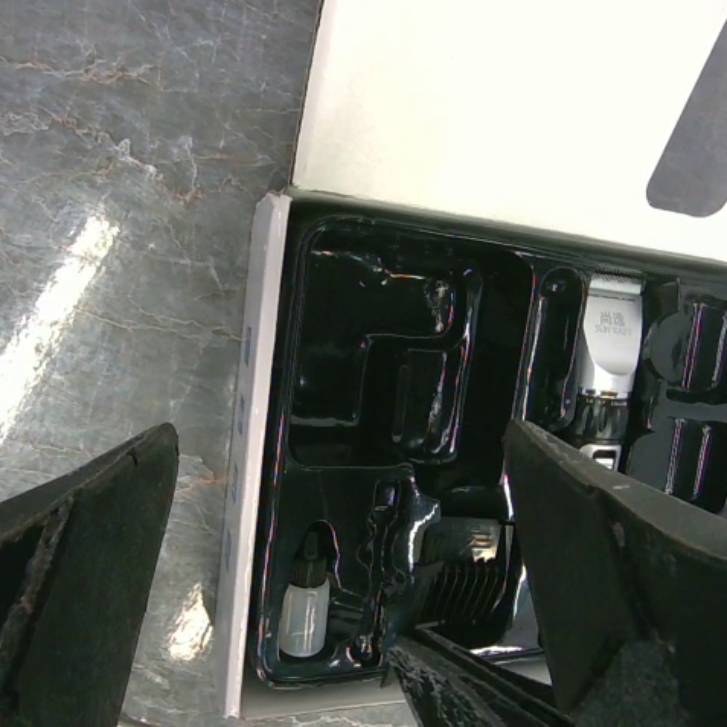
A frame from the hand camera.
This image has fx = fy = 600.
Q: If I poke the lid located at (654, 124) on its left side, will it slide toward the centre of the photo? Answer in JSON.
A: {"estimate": "no"}
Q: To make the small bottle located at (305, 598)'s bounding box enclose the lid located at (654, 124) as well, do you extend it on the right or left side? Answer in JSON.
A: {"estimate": "right"}
